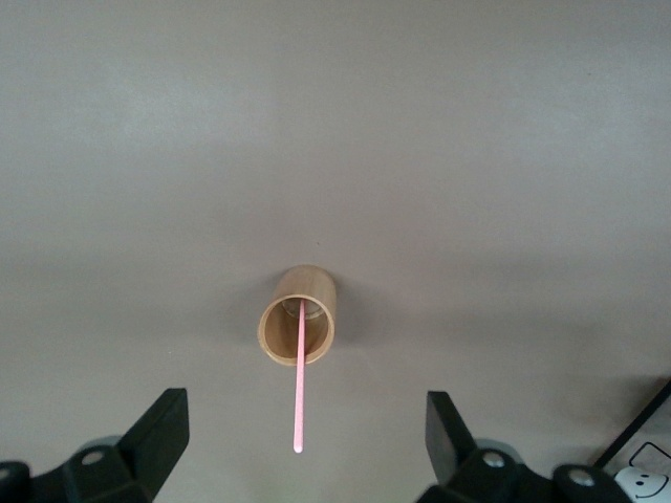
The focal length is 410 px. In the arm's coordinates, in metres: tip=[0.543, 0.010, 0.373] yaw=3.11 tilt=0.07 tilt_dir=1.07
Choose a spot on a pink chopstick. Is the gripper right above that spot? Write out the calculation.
Pink chopstick: at (301, 316)
Where the gripper would land: (336, 247)
Offset right in the picture: about -0.039 m
Offset up in the picture: about -0.070 m
Picture right, in the arm's axes = (cos(yaw), sin(yaw)) = (cos(3.11), sin(3.11)) = (-1.000, 0.032)
Picture up, in the arm's axes = (-sin(yaw), cos(yaw)) = (-0.032, -1.000)
Move = offset right * picture right + offset up * picture up = -0.039 * (-1.000, 0.032) + (-0.070) * (-0.032, -1.000) = (0.041, 0.069) m
New position = tip + move = (0.543, 0.010) + (0.041, 0.069) = (0.584, 0.079) m
Distance to move = sqrt(0.041^2 + 0.069^2) = 0.080 m
Lined up (within 0.02 m)? 0.080 >= 0.02, so no
